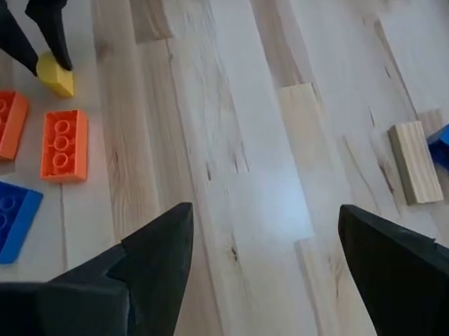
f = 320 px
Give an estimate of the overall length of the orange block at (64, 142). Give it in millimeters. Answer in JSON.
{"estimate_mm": 66}
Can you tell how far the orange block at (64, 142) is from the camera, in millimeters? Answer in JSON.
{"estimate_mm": 289}
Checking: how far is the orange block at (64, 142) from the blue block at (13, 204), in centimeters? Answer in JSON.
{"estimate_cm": 6.8}
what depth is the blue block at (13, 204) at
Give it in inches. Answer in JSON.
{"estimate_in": 10.8}
